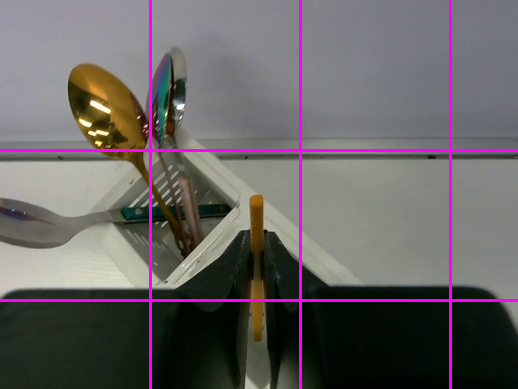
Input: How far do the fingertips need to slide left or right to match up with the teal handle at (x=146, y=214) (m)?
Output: 0.09 m left.
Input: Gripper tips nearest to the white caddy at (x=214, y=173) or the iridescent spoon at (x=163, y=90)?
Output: It's the white caddy that's closer.
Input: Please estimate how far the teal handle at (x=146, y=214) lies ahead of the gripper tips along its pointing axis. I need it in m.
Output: Roughly 0.07 m ahead of the tips.
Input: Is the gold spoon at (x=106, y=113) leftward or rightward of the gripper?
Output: left
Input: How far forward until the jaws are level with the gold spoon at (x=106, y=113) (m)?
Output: 0.10 m more.
